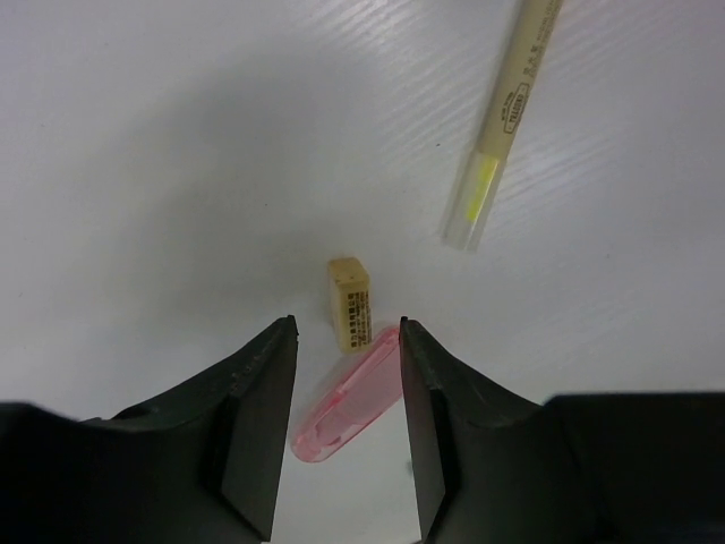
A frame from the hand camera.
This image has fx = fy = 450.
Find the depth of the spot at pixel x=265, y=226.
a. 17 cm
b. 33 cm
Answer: a. 17 cm
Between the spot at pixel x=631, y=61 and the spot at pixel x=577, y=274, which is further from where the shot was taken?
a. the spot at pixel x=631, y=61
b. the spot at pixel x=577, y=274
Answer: b. the spot at pixel x=577, y=274
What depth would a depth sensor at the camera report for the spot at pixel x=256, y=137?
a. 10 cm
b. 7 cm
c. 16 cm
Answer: c. 16 cm
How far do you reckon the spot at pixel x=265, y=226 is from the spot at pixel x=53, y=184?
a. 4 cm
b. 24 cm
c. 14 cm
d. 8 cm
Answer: d. 8 cm
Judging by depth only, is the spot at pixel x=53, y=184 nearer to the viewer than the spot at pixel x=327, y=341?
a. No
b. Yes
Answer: b. Yes
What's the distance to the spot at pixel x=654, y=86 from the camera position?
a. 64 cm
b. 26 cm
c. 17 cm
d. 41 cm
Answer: c. 17 cm
